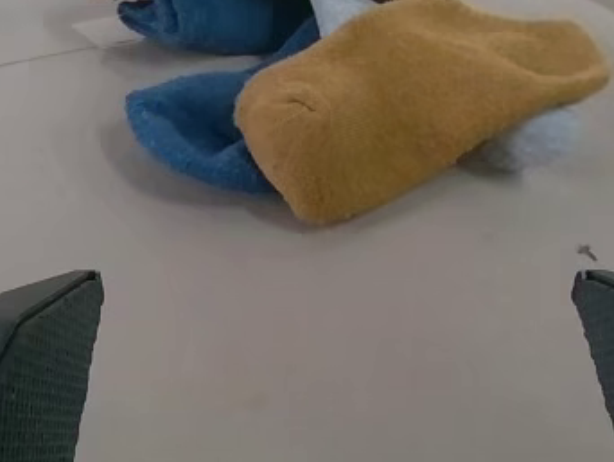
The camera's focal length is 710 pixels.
### Is the surface at (x=499, y=42) nearer the camera than the surface at (x=397, y=241) is? Return a boolean.
False

### Is the surface at (x=0, y=304) nearer the camera than the surface at (x=464, y=60) is? Return a boolean.
True

### What's the range from the camera to the surface at (x=437, y=254)? Report lengths in millimetres.
Roughly 248 millimeters from the viewpoint.

### Tell me how far into the scene the surface at (x=415, y=132) sits, measured from the camera. Report lengths in millimetres.
266 millimeters, roughly.

